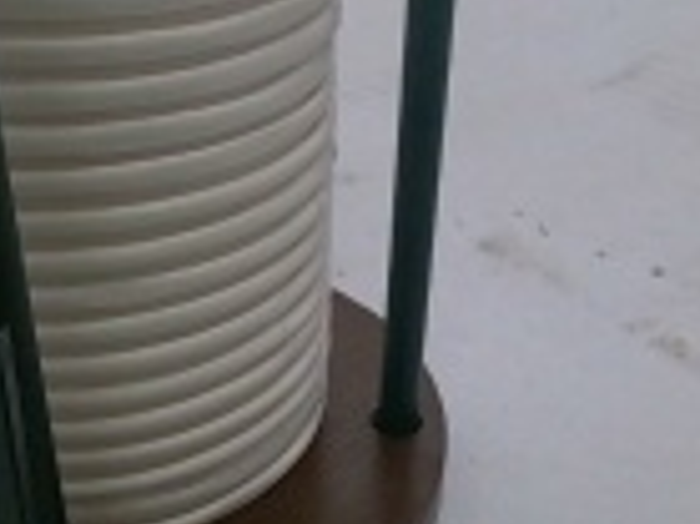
From where the picture was taken, the surface at column 7, row 425 is about 8.9 cm away.
The estimated depth of the surface at column 234, row 360 from the camera is 15.0 cm.
The surface at column 158, row 52 sits 12.4 cm from the camera.
The Euclidean distance from the surface at column 7, row 425 to the surface at column 234, row 360 measures 6.2 cm.
The z-distance from the camera to the surface at column 465, row 486 is 18.6 cm.
The estimated depth of the surface at column 229, row 380 from the camera is 15.1 cm.
Comparing the surface at column 541, row 52 with the surface at column 697, row 415, the object at greater depth is the surface at column 541, row 52.
